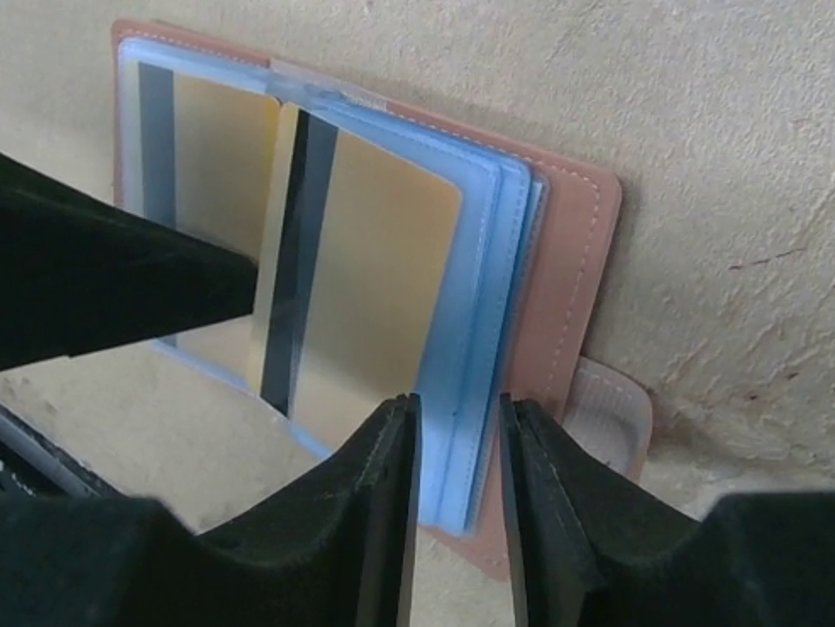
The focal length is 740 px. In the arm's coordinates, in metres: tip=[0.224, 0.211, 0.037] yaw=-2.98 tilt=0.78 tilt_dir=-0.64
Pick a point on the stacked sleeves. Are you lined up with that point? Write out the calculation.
Stacked sleeves: at (485, 275)
Spot straight below the gripper: (515, 346)
Gap right in the picture ≈ -0.008 m
Gap up in the picture ≈ 0.015 m
Picture right, in the arm's axes = (cos(yaw), sin(yaw)) = (cos(-2.98), sin(-2.98)) = (-0.987, -0.161)
Picture up, in the arm's axes = (-sin(yaw), cos(yaw)) = (0.161, -0.987)
Move = gap right × picture right + gap up × picture up = -0.008 × (-0.987, -0.161) + 0.015 × (0.161, -0.987) = (0.010, -0.014) m
Goal = tip + move = (0.224, 0.211) + (0.010, -0.014) = (0.234, 0.197) m
Length of the move = √(0.010² + (-0.014)²) = 0.017 m
Lined up (within 0.02 m)? 0.017 < 0.02, so yes
